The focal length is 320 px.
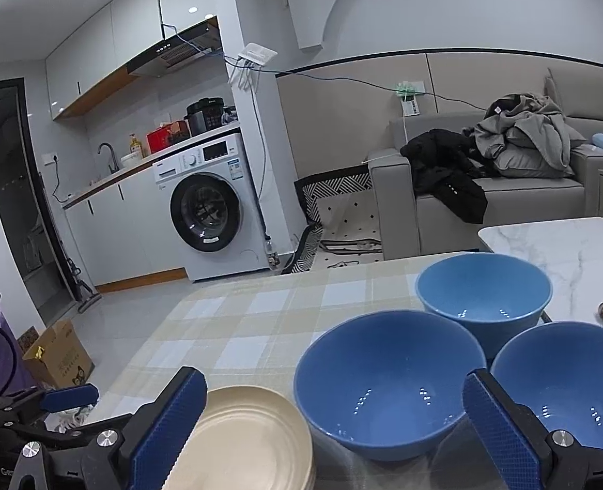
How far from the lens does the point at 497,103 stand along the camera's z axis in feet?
5.24

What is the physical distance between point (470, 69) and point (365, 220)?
1.50m

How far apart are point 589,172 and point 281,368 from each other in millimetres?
1946

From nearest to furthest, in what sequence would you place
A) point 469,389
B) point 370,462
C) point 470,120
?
point 469,389 < point 370,462 < point 470,120

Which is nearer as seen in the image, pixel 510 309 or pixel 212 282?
pixel 510 309

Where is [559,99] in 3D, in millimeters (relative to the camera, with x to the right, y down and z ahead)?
(1904, -1207, 1606)

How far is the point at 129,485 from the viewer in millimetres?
53

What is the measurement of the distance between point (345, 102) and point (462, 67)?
0.95m

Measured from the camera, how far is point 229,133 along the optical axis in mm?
1886

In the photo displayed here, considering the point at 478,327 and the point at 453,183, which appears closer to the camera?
the point at 478,327

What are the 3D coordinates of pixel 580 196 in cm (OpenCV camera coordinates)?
(158.2, -34.1, 126.9)

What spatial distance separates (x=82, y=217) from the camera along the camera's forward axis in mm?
2326

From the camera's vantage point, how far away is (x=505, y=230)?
0.91 m

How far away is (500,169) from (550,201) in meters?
0.35

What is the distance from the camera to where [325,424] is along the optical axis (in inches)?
10.46

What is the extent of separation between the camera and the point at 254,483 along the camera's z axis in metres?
0.25

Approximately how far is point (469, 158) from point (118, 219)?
2.58 metres

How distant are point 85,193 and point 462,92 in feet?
10.27

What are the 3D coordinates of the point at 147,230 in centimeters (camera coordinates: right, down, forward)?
(-118.5, -13.7, 221.7)

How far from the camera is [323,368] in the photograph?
0.33 metres

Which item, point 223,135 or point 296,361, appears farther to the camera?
point 223,135

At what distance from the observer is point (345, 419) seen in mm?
297

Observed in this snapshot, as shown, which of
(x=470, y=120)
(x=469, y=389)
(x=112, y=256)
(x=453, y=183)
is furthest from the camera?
(x=112, y=256)
